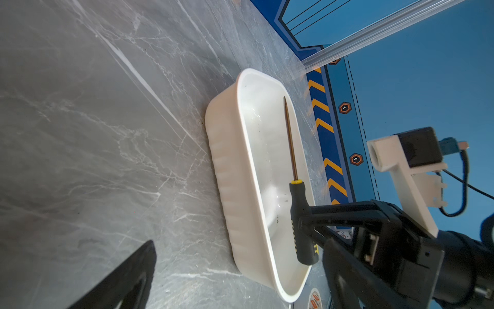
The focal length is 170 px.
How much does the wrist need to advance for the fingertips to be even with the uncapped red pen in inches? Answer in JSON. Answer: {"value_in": null}
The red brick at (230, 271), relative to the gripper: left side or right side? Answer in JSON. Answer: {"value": null}
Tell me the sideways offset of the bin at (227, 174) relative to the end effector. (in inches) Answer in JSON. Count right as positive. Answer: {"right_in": -0.6}
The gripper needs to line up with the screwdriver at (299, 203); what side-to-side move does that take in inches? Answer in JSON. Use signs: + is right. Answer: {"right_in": 2.8}
